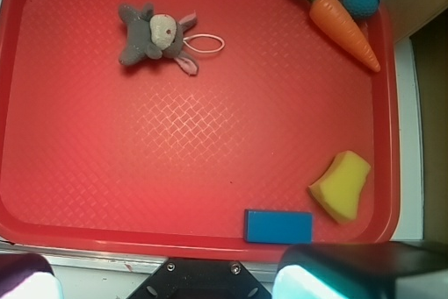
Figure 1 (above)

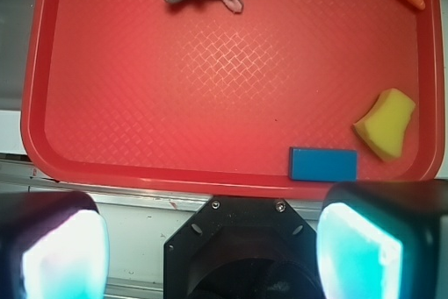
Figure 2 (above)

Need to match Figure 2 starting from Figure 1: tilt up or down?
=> down
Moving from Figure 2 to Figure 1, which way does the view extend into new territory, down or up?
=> up
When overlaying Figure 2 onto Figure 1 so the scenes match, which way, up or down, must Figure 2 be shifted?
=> down
